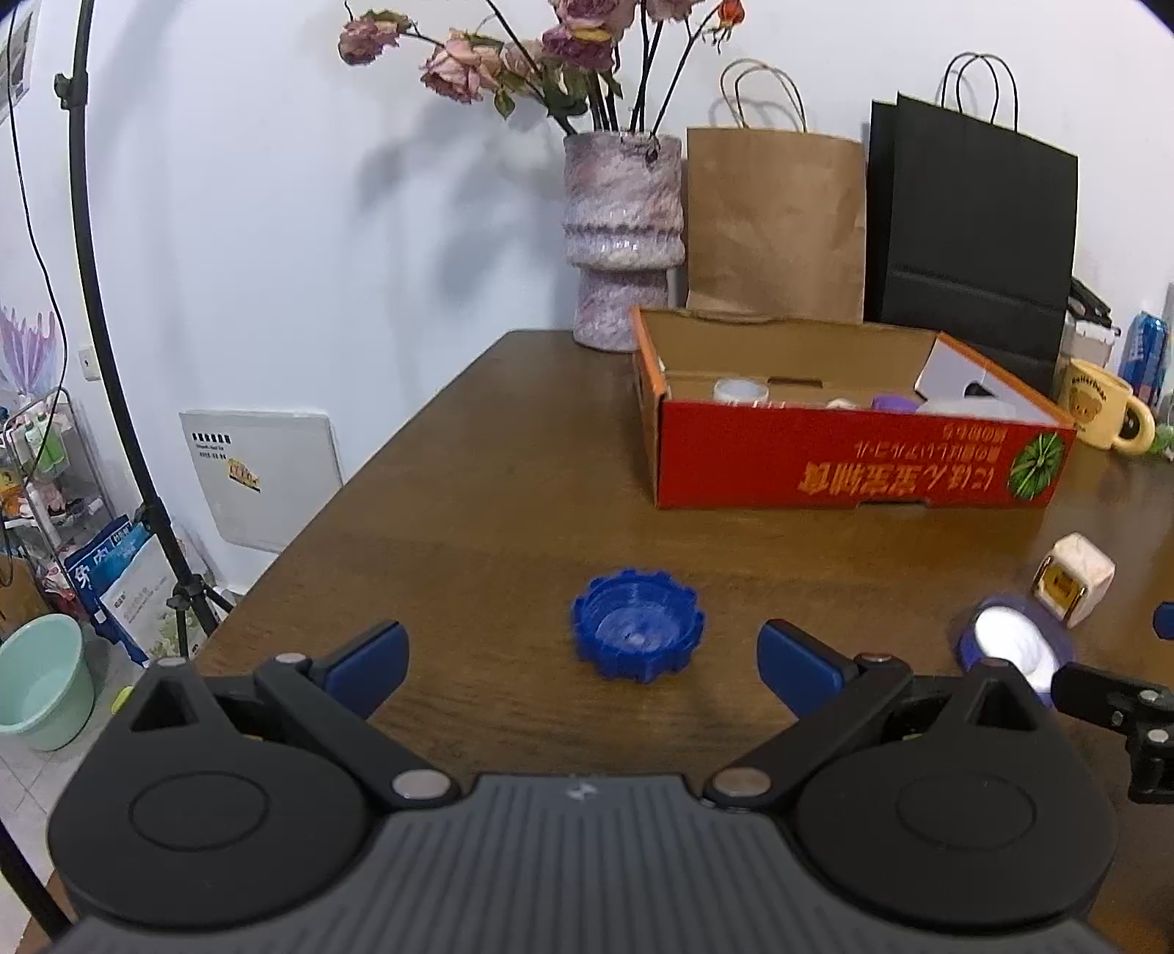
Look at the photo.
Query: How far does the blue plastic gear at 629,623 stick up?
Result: The blue plastic gear at 629,623 rises 2.3 cm from the work surface.
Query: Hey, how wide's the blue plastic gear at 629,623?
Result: The blue plastic gear at 629,623 is approximately 5.3 cm in width.
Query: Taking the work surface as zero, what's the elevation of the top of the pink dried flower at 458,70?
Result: The top of the pink dried flower at 458,70 is 33.4 cm above the work surface.
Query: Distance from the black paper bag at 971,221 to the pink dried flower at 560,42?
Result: The vector from the pink dried flower at 560,42 to the black paper bag at 971,221 has a length of 44.8 cm.
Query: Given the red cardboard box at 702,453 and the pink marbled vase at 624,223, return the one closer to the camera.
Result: Between the pink marbled vase at 624,223 and the red cardboard box at 702,453, the nearer to the camera turns out to be the red cardboard box.
